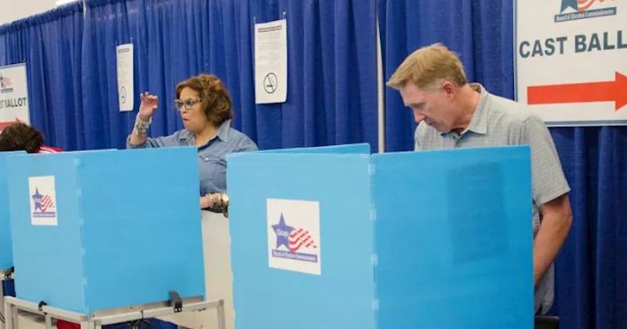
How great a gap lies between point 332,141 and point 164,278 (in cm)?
117

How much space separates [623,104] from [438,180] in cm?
124

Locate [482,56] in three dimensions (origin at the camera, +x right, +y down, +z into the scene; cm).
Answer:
(59, -38, 356)

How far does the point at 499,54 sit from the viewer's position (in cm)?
351

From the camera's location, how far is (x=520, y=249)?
2.21 meters

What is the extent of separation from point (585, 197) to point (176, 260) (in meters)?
1.37

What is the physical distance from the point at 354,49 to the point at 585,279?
4.65 feet

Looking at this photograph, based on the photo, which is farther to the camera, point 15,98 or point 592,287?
point 15,98

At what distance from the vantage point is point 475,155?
2.12m

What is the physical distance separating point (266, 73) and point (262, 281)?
2.37 m

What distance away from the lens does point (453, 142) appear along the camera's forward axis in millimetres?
2673

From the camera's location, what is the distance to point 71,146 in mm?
6351

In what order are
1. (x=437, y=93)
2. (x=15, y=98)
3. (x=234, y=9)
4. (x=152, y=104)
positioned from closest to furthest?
(x=437, y=93) → (x=152, y=104) → (x=234, y=9) → (x=15, y=98)

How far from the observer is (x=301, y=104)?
4.37 meters

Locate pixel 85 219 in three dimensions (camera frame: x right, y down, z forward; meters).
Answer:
(-0.75, 0.18, 3.18)

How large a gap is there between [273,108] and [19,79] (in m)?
3.06

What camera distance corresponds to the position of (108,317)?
10.6 feet

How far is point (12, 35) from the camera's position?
698 centimetres

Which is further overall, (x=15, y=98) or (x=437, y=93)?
(x=15, y=98)

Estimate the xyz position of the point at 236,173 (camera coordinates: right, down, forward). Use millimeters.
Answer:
(-184, 20, 2332)

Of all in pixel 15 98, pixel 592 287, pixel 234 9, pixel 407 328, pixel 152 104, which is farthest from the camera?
pixel 15 98

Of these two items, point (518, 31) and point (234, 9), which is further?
point (234, 9)

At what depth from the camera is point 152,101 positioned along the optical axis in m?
4.01
